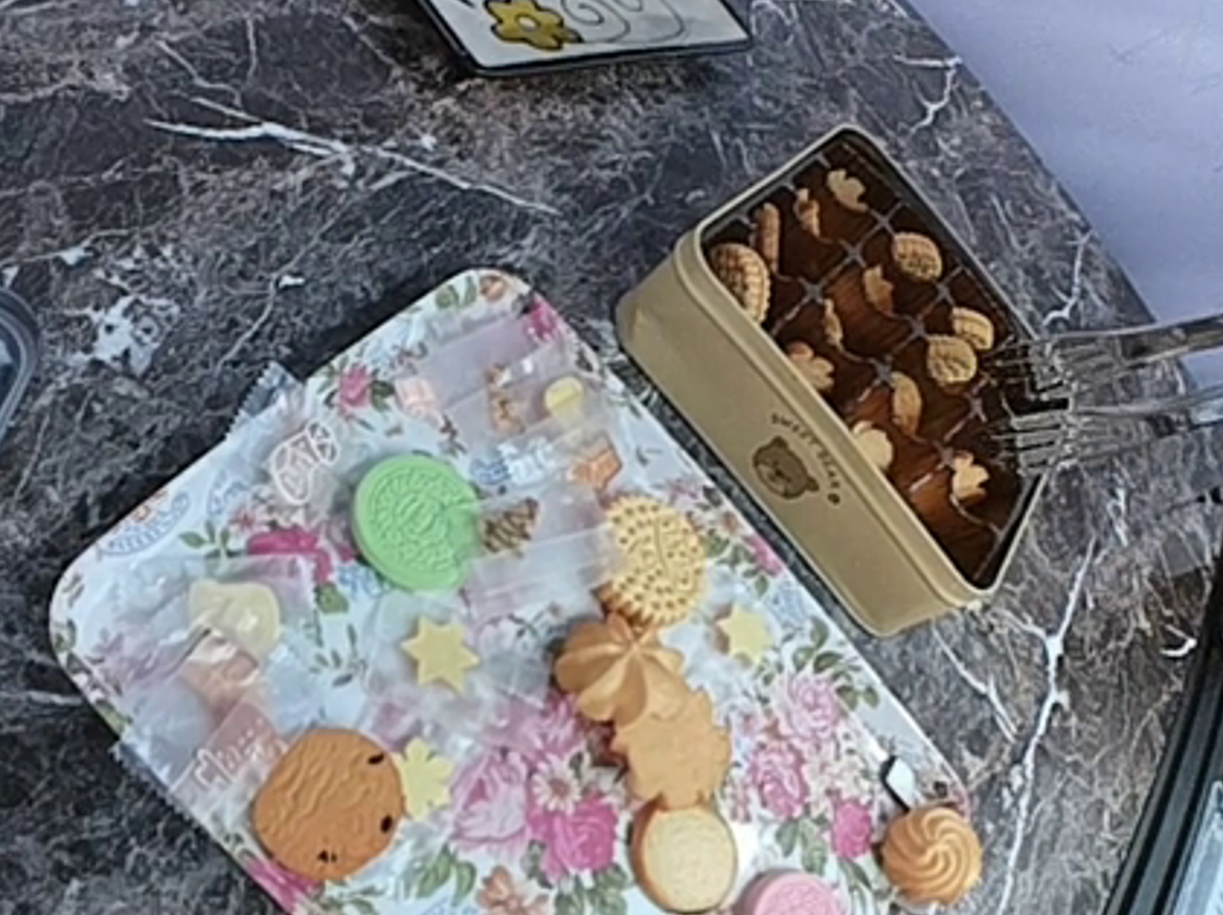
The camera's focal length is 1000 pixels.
Give me the width of the tan cookie at pixel (329,808), please.
1. 153 mm
2. 312 mm
3. 75 mm
4. 37 mm
4
Can you estimate how wide the green cookie at pixel (413,503) actually is?
1. 39 mm
2. 111 mm
3. 186 mm
4. 66 mm
1
Which object, the green cookie at pixel (413,503) or the tan cookie at pixel (329,808), has more distance to the camera?
1. the green cookie
2. the tan cookie
1
Estimate the true distance between the green cookie at pixel (413,503) and the tan cookie at pixel (329,808).
1. 98 mm
2. 13 mm
3. 50 mm
4. 26 mm
1
